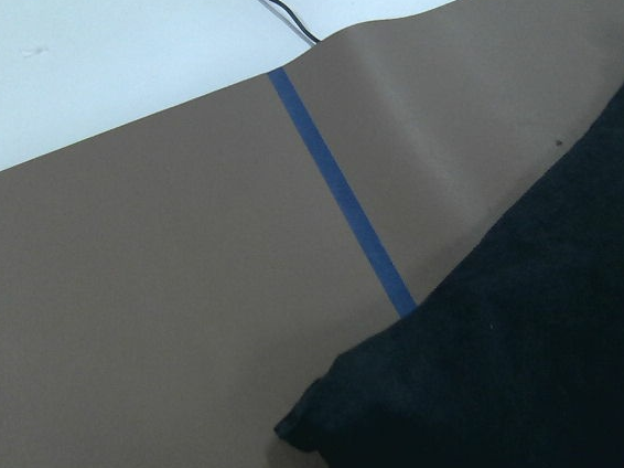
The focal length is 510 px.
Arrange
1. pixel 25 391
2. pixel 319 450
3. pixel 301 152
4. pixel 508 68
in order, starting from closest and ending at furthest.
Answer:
1. pixel 319 450
2. pixel 25 391
3. pixel 301 152
4. pixel 508 68

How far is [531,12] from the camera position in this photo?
0.322m

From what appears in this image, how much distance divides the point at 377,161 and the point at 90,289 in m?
0.163

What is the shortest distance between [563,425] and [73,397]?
219 mm

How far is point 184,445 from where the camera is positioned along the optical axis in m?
0.229

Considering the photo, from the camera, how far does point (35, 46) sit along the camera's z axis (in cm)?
39.1

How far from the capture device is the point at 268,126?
0.959ft

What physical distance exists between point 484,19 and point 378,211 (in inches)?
5.96

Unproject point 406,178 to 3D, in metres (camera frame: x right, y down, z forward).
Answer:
(0.051, -0.030, 0.278)

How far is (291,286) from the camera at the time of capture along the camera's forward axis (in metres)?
0.256

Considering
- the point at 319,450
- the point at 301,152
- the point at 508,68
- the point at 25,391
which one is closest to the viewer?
the point at 319,450

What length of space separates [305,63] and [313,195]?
0.291 feet

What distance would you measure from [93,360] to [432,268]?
17.0 centimetres

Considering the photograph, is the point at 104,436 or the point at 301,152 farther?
the point at 301,152

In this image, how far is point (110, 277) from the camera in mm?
260

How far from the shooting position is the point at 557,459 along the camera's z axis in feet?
0.699

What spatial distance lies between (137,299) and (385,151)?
15.2 cm

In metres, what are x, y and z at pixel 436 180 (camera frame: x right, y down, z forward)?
(0.067, -0.029, 0.277)

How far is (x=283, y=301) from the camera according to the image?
0.253 meters

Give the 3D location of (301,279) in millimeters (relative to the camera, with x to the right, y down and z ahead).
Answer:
(-5, 23, 257)

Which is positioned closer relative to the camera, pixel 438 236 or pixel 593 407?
pixel 593 407

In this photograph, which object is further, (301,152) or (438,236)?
(301,152)

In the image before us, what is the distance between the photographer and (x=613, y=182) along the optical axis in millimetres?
258
